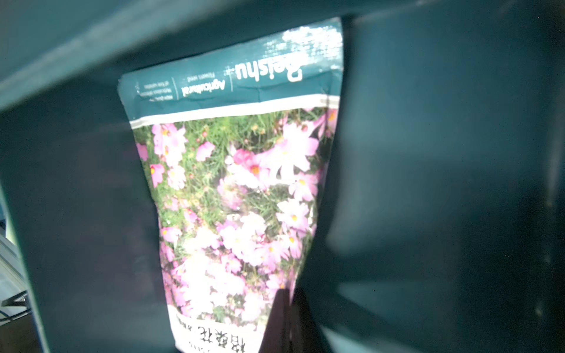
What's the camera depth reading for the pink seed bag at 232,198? 9.7 centimeters
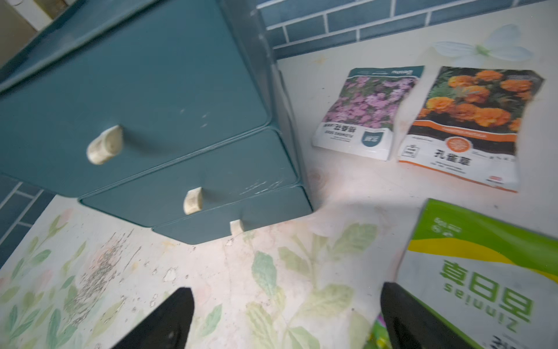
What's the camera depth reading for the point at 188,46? 9.3 centimeters
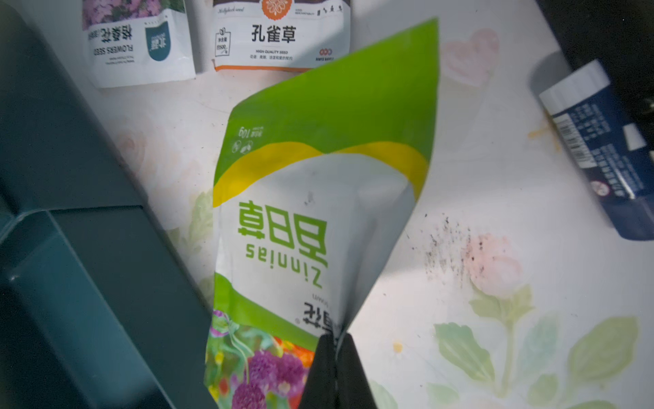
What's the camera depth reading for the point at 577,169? 14.6 centimeters
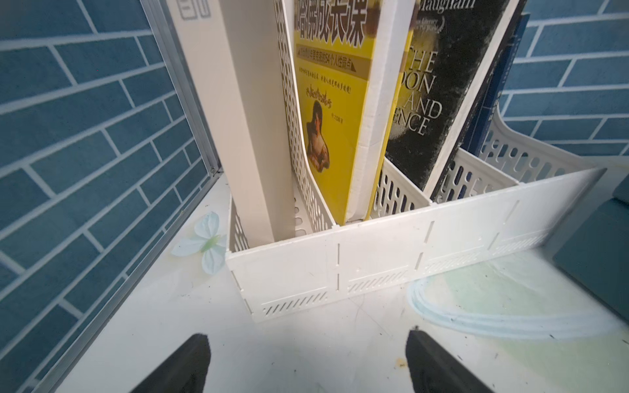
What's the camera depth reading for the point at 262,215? 14.6 centimeters
